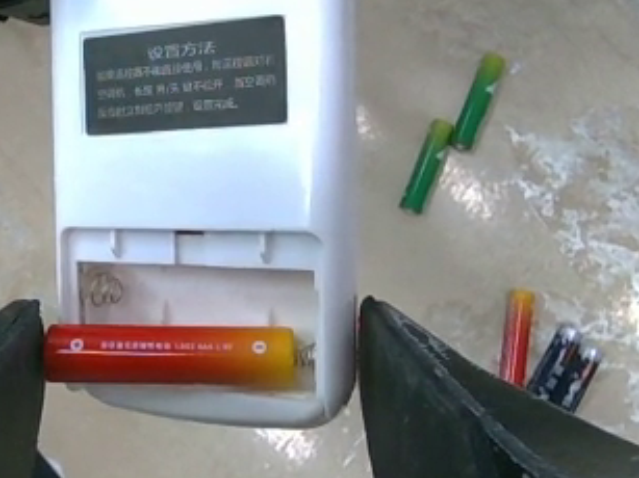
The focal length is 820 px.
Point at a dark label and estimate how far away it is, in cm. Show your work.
Location: (200, 73)
Edge pixels: (182, 27), (189, 126)
Size in the image = sqrt((189 - 182)^2 + (126 - 27)^2) = 99 px
Physical size: about 1.6 cm
Distance from the camera = focal length * physical size / size in the image = 820 * 1.6 / 99 = 13.3 cm
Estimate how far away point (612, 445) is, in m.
0.082
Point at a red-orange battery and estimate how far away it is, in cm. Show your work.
Location: (84, 354)
Edge pixels: (46, 355), (294, 358)
Size in the image = sqrt((294 - 46)^2 + (358 - 355)^2) = 248 px
Physical size: about 4.2 cm
Distance from the camera = focal length * physical size / size in the image = 820 * 4.2 / 248 = 13.9 cm
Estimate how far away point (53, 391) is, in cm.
42.9
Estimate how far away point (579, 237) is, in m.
0.339
